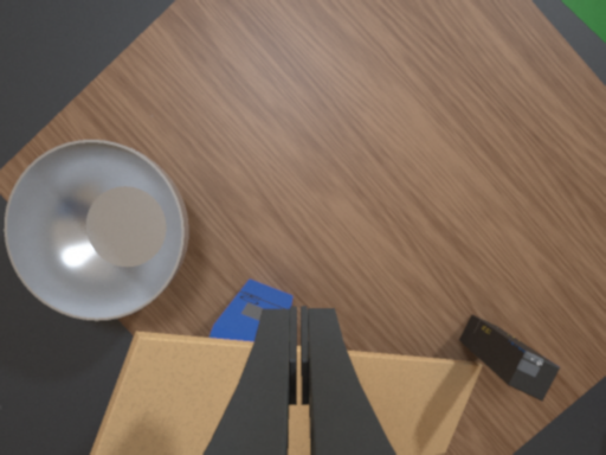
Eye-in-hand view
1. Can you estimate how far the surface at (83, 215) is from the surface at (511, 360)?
approximately 27 centimeters
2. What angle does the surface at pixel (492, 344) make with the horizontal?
approximately 90 degrees
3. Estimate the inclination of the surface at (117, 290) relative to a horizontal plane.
approximately 51 degrees
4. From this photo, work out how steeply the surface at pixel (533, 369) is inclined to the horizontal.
approximately 0 degrees
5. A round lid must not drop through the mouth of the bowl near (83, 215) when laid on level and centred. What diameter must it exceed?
approximately 10 centimeters
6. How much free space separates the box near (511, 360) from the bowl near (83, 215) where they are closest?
approximately 18 centimeters
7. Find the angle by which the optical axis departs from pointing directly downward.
approximately 4 degrees
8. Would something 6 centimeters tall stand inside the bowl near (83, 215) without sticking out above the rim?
no
